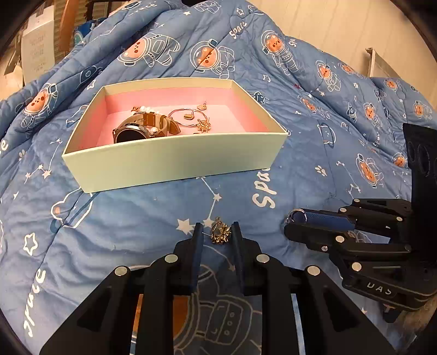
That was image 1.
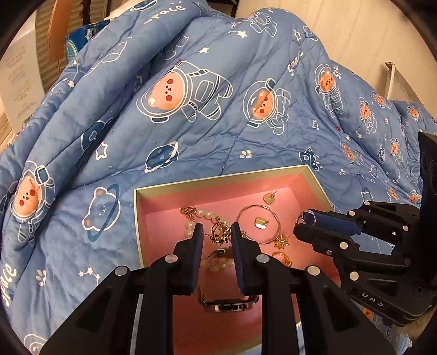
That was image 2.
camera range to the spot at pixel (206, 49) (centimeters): 15
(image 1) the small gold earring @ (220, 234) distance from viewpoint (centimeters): 12
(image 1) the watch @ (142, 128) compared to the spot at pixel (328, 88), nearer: watch @ (142, 128)
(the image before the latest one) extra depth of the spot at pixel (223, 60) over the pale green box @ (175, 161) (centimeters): 15
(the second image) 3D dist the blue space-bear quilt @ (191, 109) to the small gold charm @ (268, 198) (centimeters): 15
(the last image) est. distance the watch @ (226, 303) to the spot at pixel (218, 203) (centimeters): 11
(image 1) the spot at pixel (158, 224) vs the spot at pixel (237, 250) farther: spot at pixel (158, 224)
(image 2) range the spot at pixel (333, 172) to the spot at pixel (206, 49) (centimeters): 31
